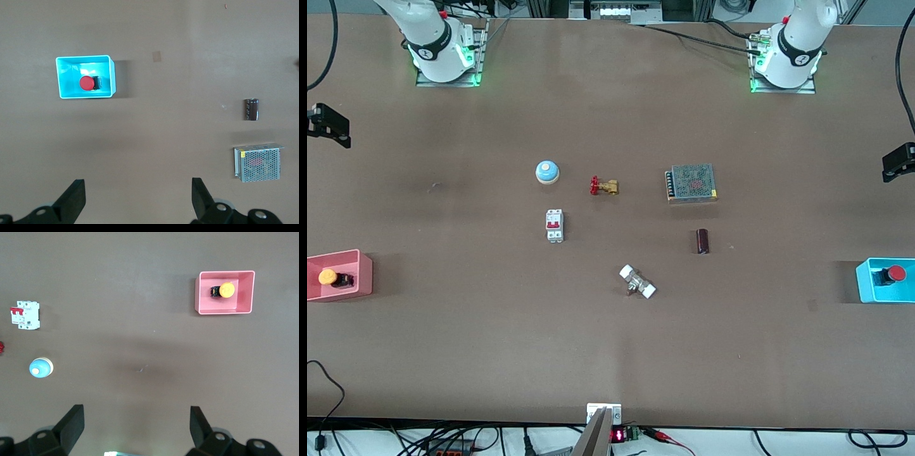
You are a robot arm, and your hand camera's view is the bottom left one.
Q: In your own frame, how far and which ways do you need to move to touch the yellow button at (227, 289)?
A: 20.8 cm to the right, 16.4 cm up and 30.9 cm forward, gripper frame.
